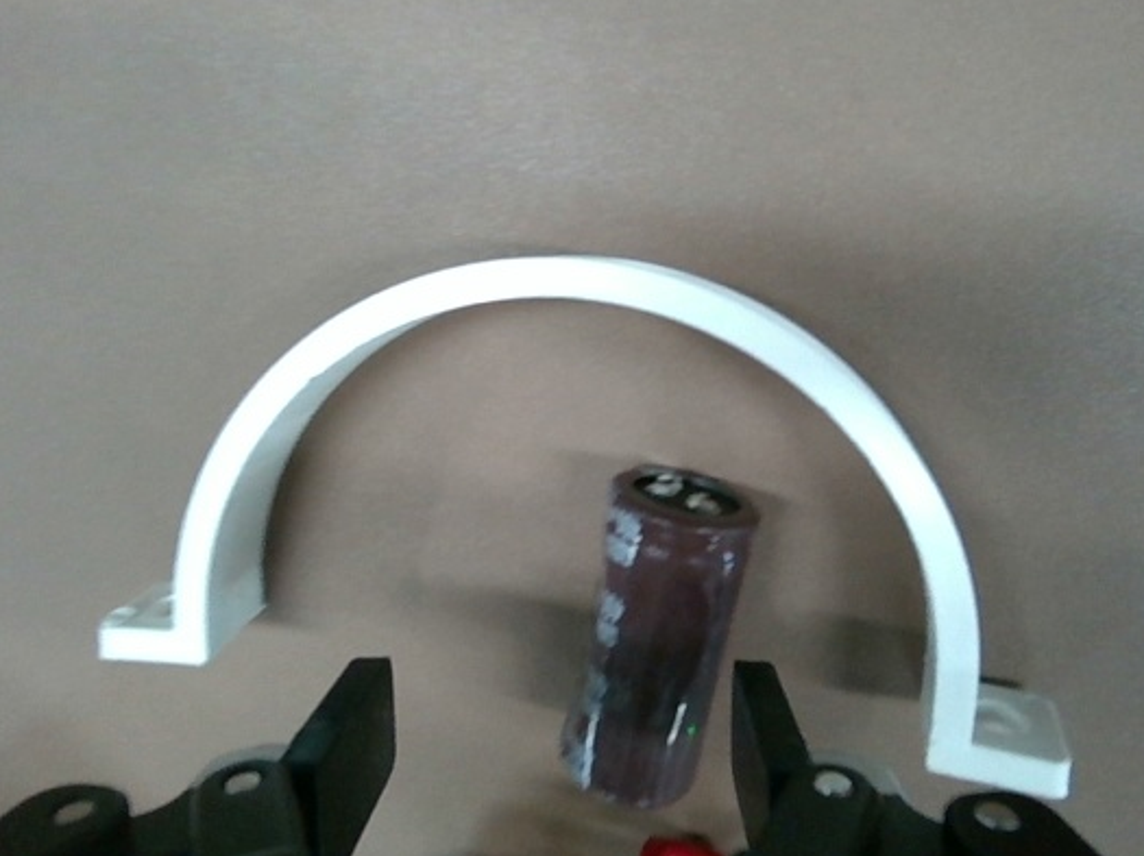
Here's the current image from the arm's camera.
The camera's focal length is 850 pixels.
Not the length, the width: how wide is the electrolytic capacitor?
2.4 centimeters
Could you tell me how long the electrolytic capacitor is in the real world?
6.6 centimeters
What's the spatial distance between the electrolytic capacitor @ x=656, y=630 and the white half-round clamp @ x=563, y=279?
6.6 centimeters
